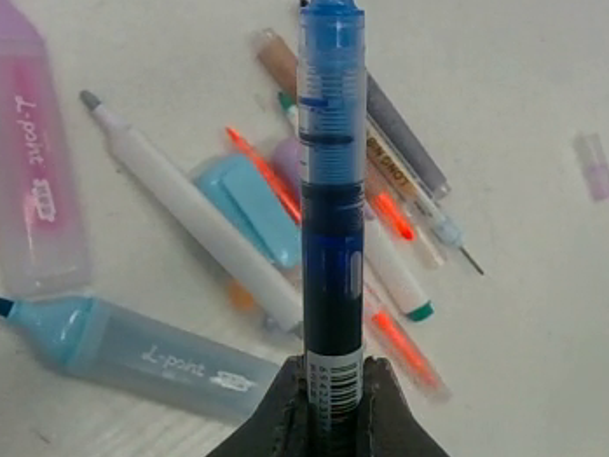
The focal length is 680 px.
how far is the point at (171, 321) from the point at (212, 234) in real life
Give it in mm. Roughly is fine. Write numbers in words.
thirty-three millimetres
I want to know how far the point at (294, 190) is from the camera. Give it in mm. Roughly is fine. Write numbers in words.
two hundred sixty-six millimetres
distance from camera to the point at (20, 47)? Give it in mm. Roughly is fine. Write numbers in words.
two hundred twenty millimetres
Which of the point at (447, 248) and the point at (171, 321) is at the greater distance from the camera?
the point at (447, 248)
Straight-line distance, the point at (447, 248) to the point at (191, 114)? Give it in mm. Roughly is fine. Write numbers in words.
one hundred thirty-one millimetres
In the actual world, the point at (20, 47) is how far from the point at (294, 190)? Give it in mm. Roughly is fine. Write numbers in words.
one hundred two millimetres
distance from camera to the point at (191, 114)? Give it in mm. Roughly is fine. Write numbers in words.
two hundred fifty-eight millimetres
